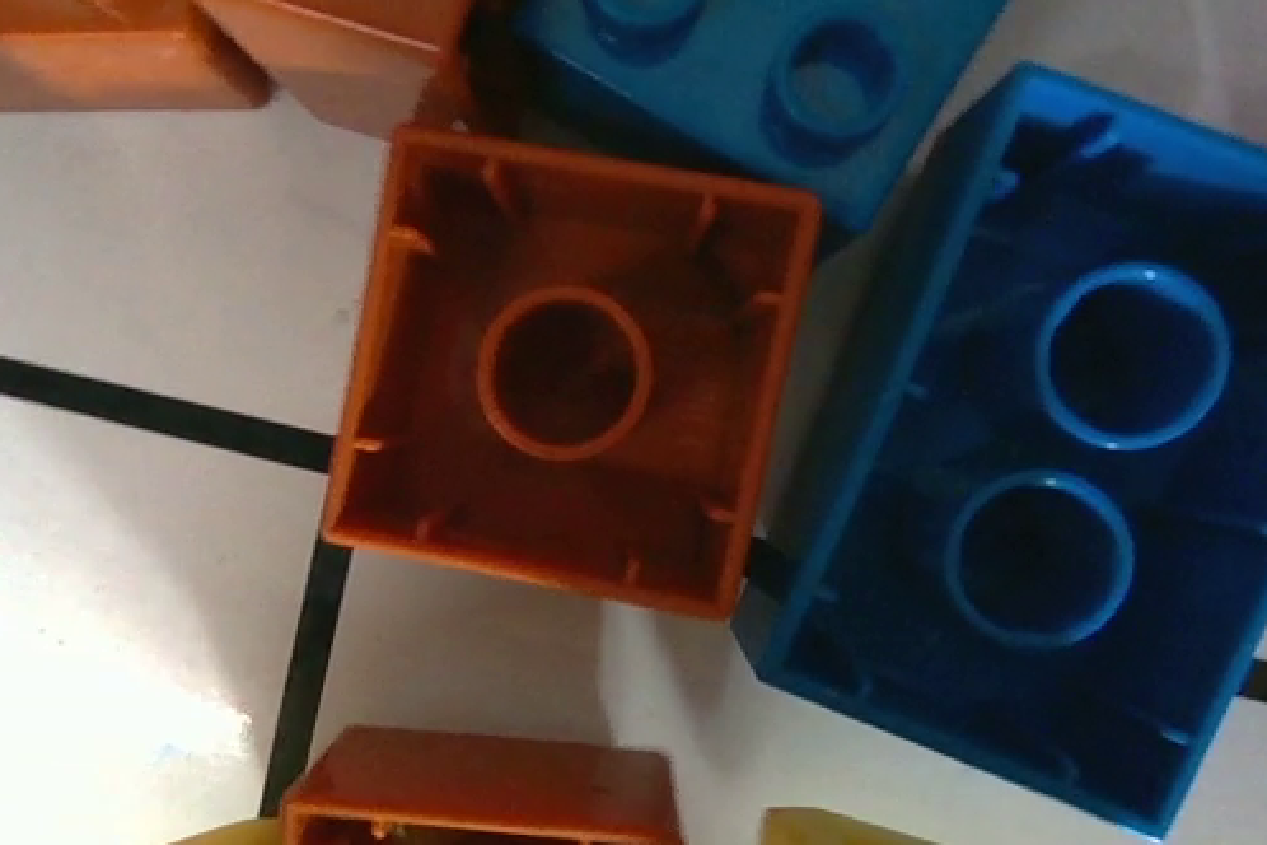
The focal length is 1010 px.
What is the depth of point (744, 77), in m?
0.075
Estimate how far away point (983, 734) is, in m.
0.078
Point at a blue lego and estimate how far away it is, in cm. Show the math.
Pixel: (1052, 507)
Edge pixels: (946, 752), (1207, 130)
Size in the image = sqrt((1207 - 946)^2 + (752 - 130)^2) = 675 px
Real size ≈ 4.8 cm
Depth = focal length * real size / size in the image = 1010 * 4.8 / 675 = 7.2 cm
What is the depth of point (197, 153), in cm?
10.0
